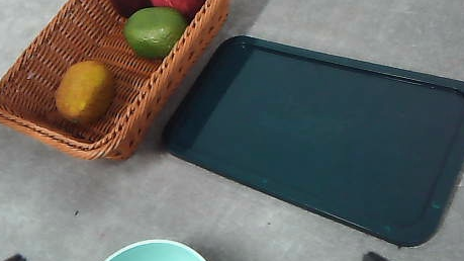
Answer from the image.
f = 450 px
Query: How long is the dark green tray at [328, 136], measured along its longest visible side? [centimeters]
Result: 26.8
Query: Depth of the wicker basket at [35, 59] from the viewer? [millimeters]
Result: 529
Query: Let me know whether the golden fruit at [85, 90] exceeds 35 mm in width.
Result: yes
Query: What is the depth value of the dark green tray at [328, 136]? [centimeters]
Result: 41.9
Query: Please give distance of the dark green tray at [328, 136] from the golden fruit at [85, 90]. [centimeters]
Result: 24.9
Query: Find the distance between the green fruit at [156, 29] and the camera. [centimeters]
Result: 48.4
